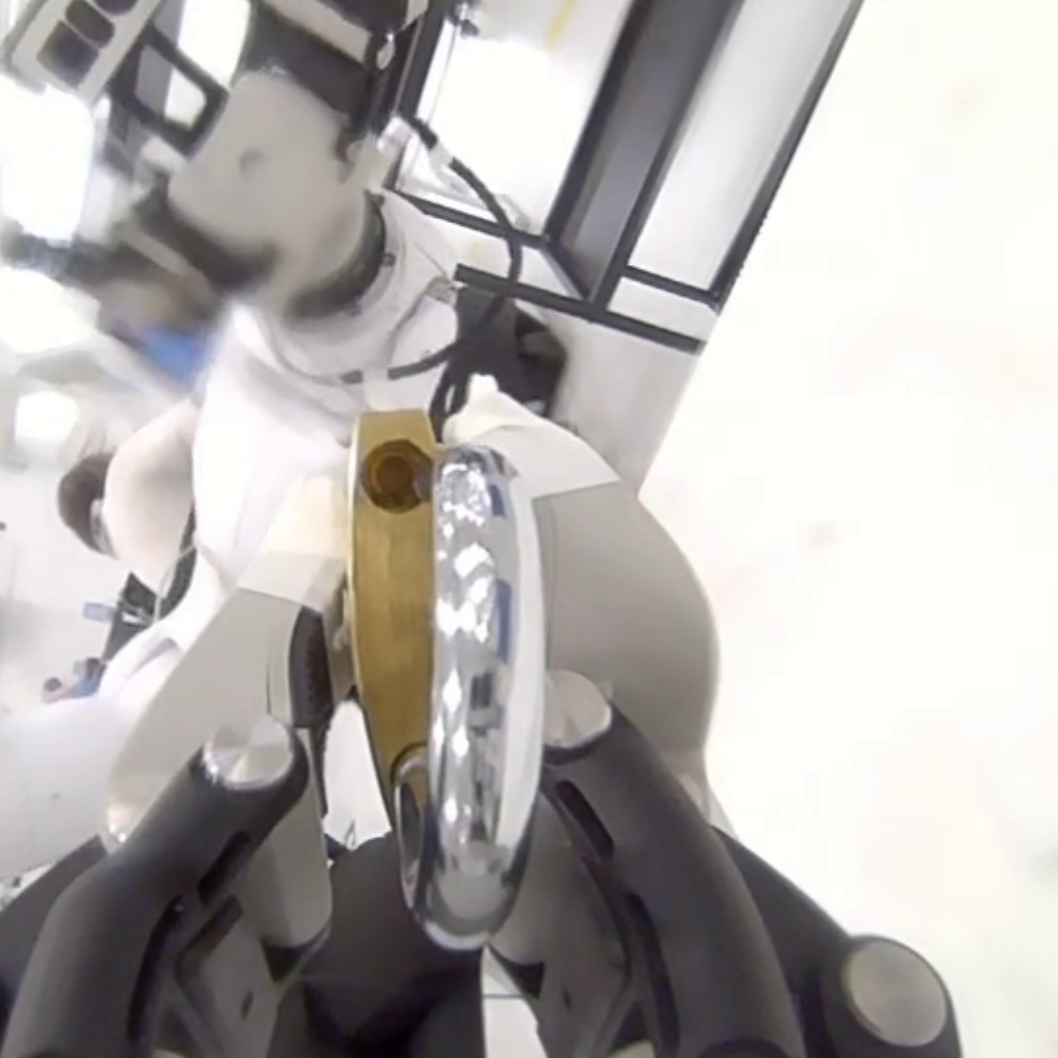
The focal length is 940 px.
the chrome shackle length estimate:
4.5 centimetres
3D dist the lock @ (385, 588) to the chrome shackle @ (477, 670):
2.4 centimetres
